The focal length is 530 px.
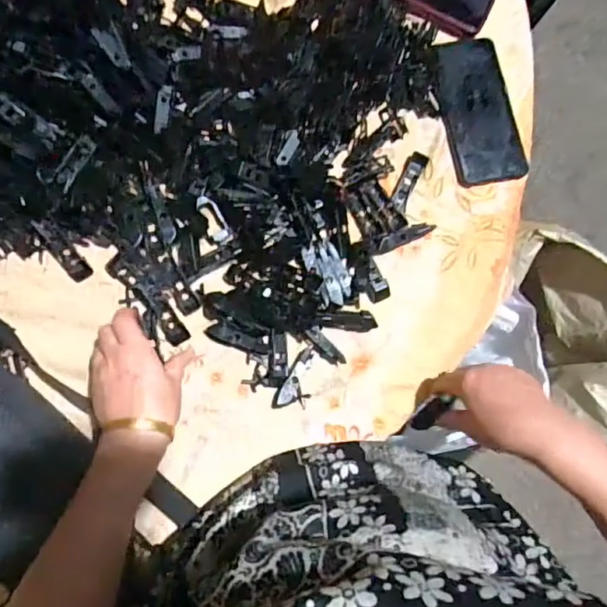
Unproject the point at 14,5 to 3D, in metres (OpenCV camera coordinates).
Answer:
(-0.268, -0.276, 0.489)

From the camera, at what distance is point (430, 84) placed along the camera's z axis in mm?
552

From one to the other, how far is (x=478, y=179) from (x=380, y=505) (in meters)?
0.353

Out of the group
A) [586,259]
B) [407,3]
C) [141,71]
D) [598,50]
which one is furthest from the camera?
[598,50]

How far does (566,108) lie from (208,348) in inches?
56.41

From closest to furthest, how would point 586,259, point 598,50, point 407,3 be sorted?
point 407,3, point 586,259, point 598,50

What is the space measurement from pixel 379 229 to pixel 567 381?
53.2 cm

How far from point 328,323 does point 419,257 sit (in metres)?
0.119

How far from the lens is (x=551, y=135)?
155.2 centimetres

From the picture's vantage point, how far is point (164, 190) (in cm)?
51.5

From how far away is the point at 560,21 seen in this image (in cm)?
146.0

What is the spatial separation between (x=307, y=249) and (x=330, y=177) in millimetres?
80

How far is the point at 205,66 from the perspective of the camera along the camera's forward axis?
512 millimetres

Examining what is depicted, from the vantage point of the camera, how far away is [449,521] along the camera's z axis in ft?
1.193

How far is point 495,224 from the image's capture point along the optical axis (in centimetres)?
54.9

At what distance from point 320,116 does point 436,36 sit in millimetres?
161

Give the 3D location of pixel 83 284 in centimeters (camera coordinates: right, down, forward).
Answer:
(-21.4, -1.9, 51.3)

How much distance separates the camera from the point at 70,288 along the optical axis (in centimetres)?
51.2

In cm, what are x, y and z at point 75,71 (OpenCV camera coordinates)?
(-20.9, -21.3, 48.4)

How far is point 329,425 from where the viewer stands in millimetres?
516

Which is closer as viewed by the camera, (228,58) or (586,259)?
(228,58)

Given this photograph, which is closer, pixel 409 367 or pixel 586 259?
pixel 409 367

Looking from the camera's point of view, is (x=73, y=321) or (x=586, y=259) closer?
(x=73, y=321)
